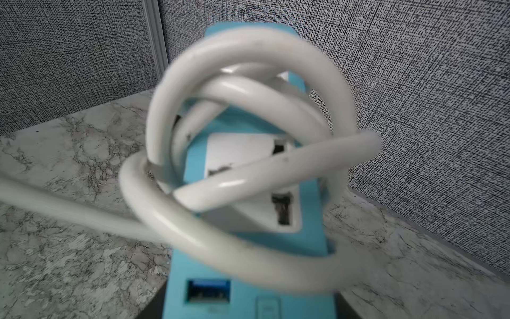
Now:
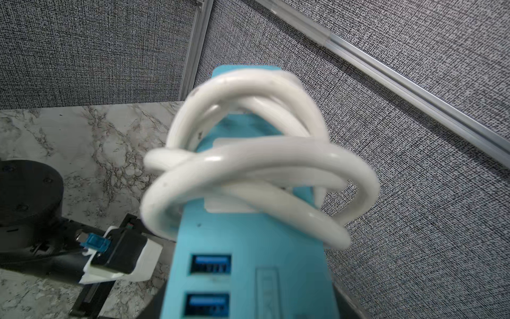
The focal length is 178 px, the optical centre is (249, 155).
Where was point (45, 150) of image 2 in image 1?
[23, 165]
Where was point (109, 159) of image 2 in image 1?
[91, 156]
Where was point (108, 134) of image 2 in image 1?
[87, 134]
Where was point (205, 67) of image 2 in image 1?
[174, 39]
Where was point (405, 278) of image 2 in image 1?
[477, 173]
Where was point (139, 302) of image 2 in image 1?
[142, 284]
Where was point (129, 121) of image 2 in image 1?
[108, 117]
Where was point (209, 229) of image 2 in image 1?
moved
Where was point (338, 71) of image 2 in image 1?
out of view
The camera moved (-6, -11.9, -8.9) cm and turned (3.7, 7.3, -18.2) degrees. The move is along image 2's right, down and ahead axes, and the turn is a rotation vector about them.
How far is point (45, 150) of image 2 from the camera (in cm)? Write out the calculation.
In image 1: (23, 165)
Lens distortion: small
Corrected for the turn = (23, 165) rotated by (-3.7, -7.3, 18.2) degrees = (-37, 91)
Shift in x = -37 - 45 = -82 px
Pixels from centre = -37 - 249 = -286 px
Depth = (focal length * move right - pixels from centre * move ahead) / shift = (178 * (-6) - (-286) * (-8.9)) / (-82) = (-1068 - 2545.4) / (-82) = -3613.4 / (-82) = 44.1 cm
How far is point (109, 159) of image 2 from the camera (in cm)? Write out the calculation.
In image 1: (91, 156)
Lens distortion: small
Corrected for the turn = (91, 156) rotated by (-3.7, -7.3, 18.2) degrees = (54, 109)
Shift in x = 54 - 109 = -55 px
Pixels from centre = 54 - 249 = -195 px
Depth = (focal length * move right - pixels from centre * move ahead) / shift = (178 * (-6) - (-195) * (-8.9)) / (-55) = (-1068 - 1735.5) / (-55) = -2803.5 / (-55) = 51.0 cm
